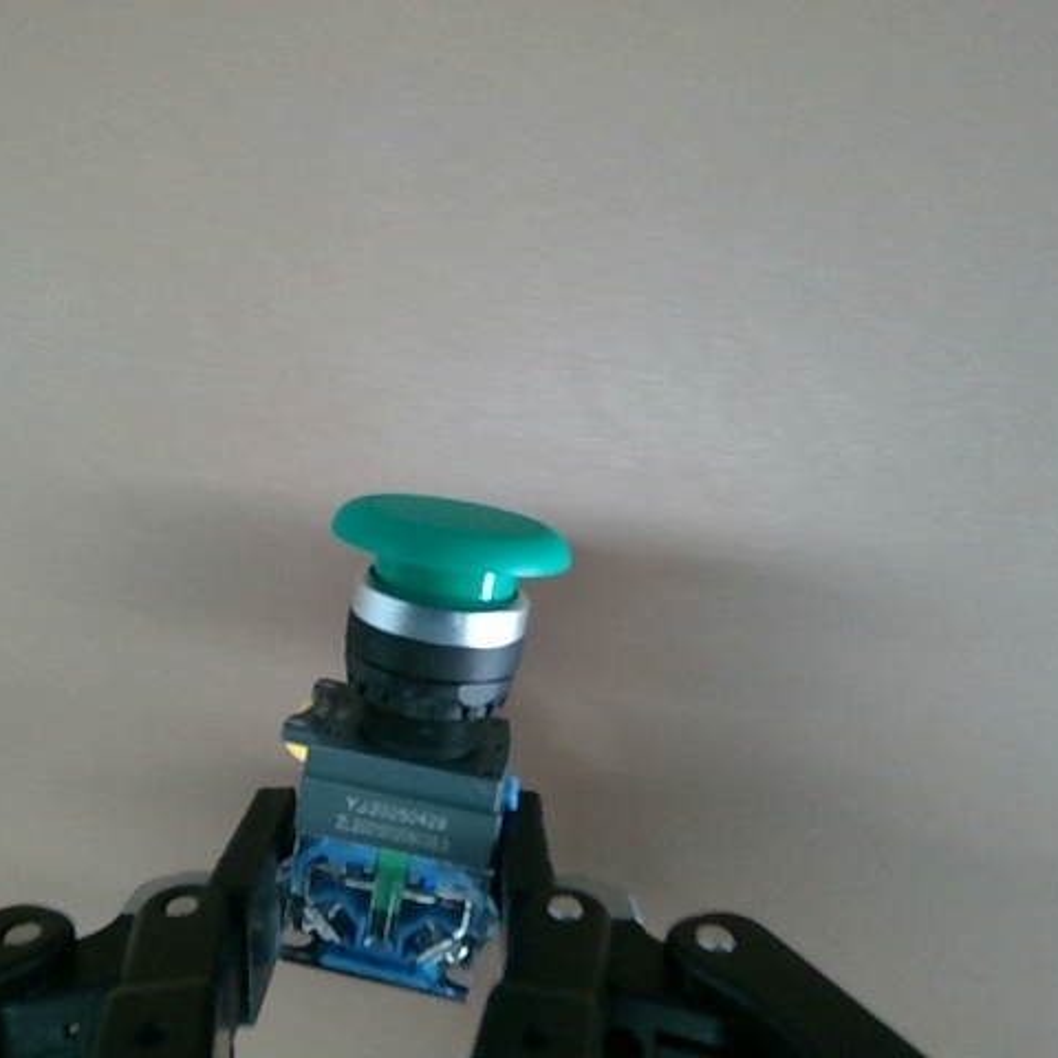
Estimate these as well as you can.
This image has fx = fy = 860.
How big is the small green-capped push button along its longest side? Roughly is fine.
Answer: 4 centimetres
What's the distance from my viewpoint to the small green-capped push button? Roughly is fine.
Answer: 13 centimetres
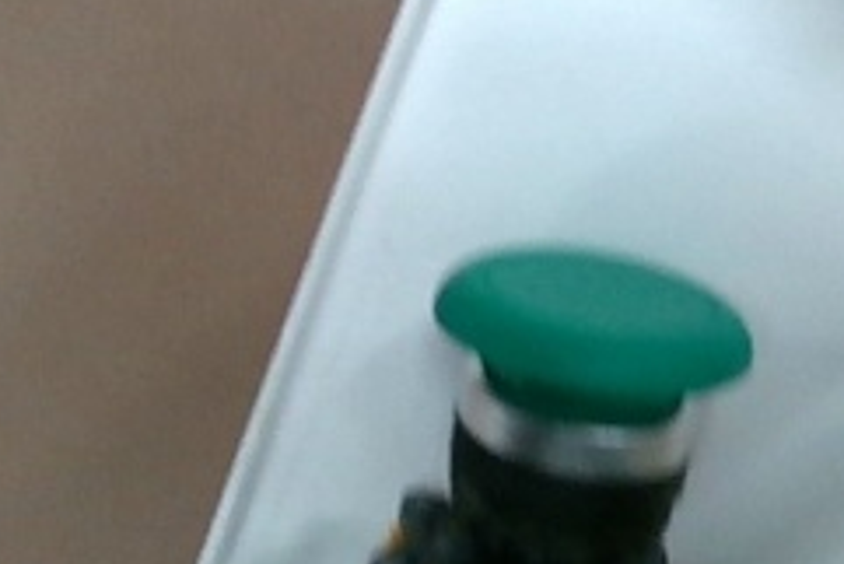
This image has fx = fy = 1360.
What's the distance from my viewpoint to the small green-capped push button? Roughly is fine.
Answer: 17 centimetres
